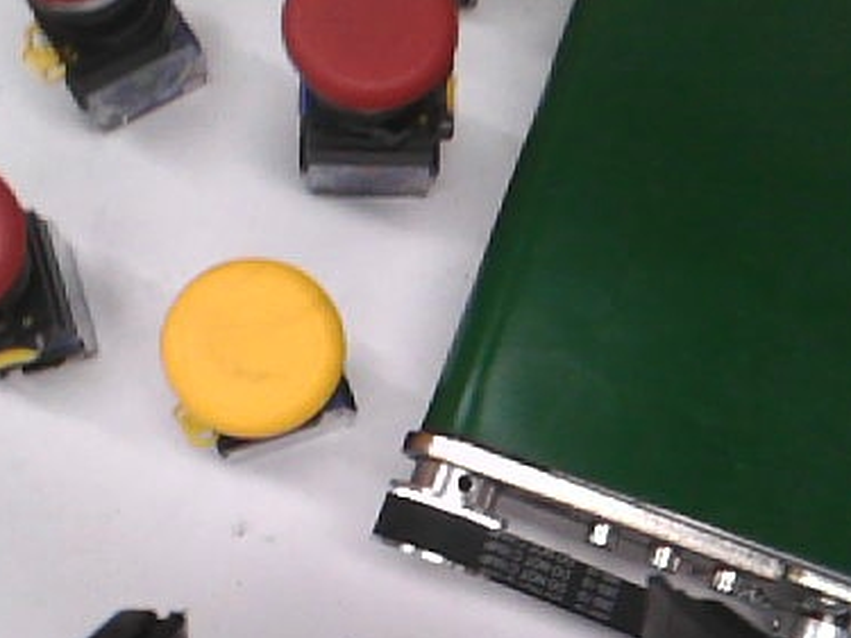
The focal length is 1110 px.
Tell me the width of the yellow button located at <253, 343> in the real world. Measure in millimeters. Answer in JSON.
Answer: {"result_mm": 38}
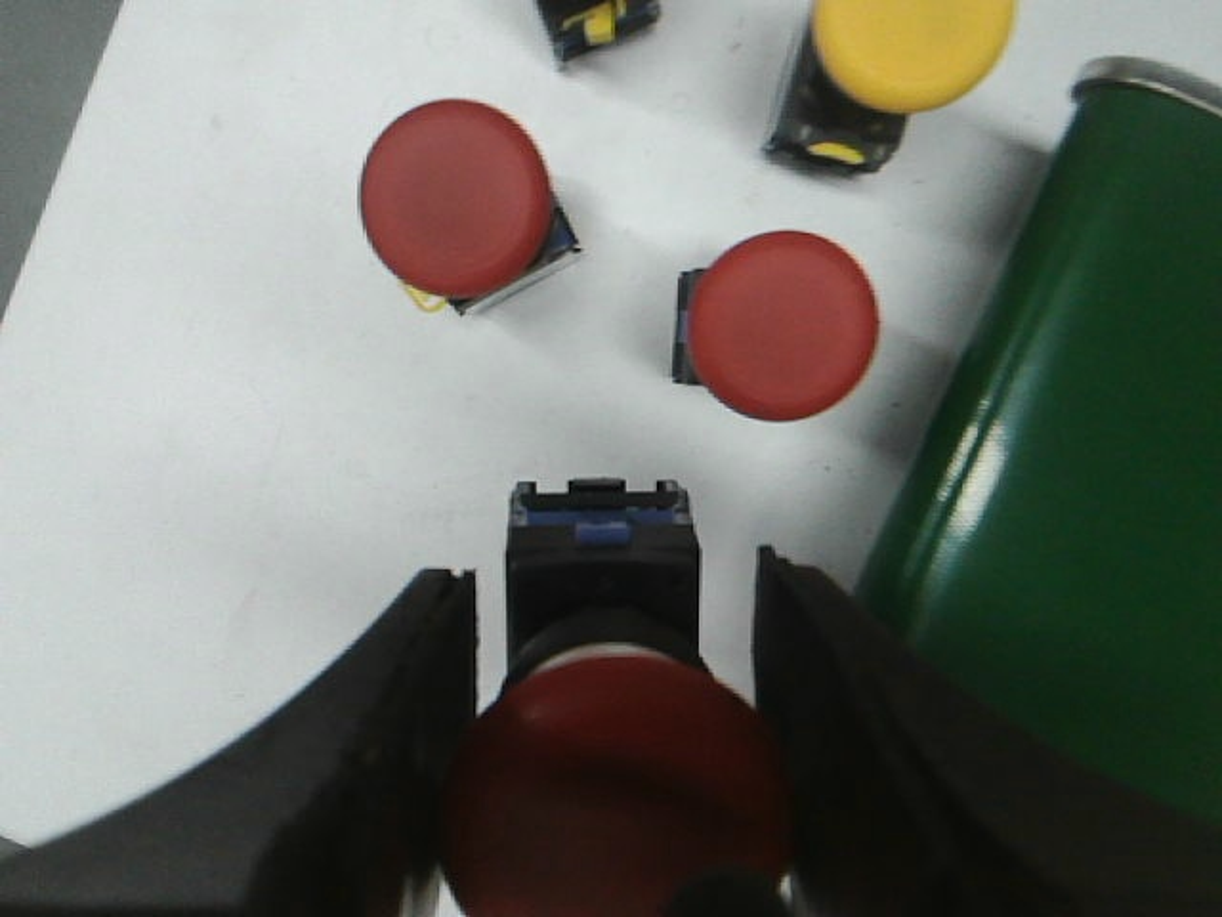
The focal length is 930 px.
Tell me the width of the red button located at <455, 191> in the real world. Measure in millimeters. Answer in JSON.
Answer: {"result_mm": 38}
